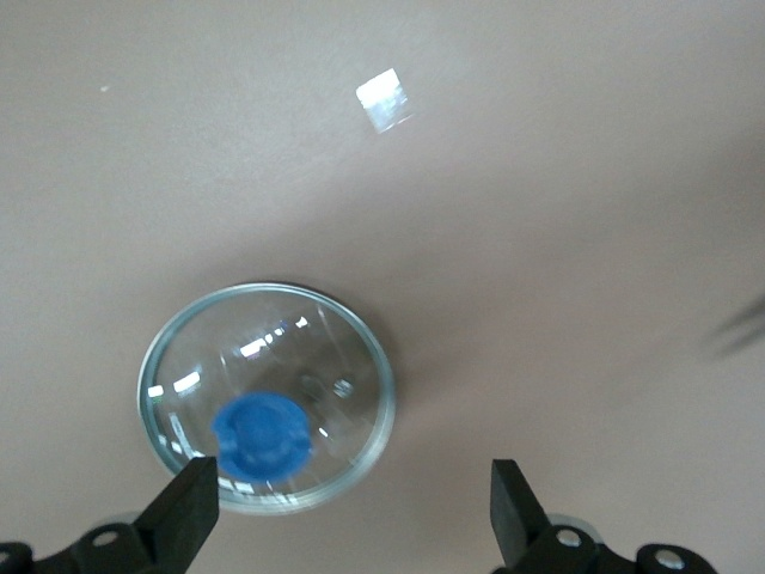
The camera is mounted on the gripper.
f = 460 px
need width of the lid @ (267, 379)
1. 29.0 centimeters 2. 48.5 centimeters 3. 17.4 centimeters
3.
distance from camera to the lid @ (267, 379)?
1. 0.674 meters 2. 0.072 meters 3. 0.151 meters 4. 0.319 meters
4.
